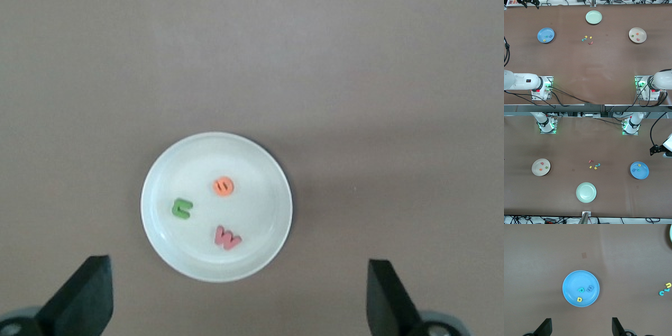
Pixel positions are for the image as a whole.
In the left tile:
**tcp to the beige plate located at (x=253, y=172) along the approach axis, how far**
About 16.0 inches.

